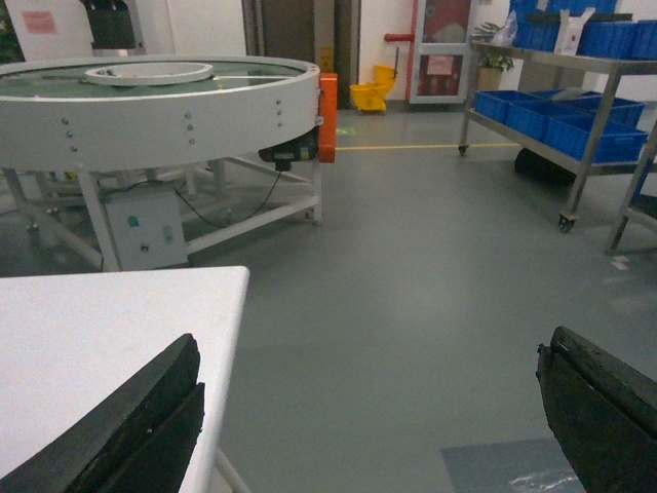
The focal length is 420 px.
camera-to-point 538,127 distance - 264.8 centimetres.
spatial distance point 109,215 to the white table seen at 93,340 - 122.2 centimetres.
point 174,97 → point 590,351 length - 155.6 centimetres.
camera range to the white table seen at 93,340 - 47.0 centimetres.
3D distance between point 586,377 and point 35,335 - 56.7 centimetres.
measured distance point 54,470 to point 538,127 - 303.4 centimetres.
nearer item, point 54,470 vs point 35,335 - Point 54,470.
